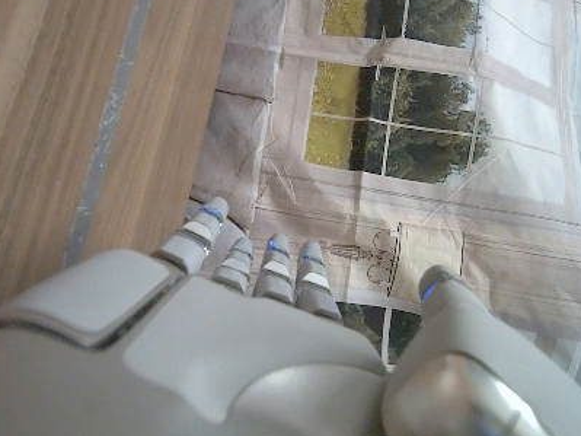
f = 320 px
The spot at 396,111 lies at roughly 19.5 inches from the camera.
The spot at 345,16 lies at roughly 20.1 inches from the camera.
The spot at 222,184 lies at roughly 19.1 inches from the camera.
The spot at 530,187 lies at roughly 19.2 inches from the camera.
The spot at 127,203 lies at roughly 10.1 inches from the camera.
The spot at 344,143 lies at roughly 19.5 inches from the camera.
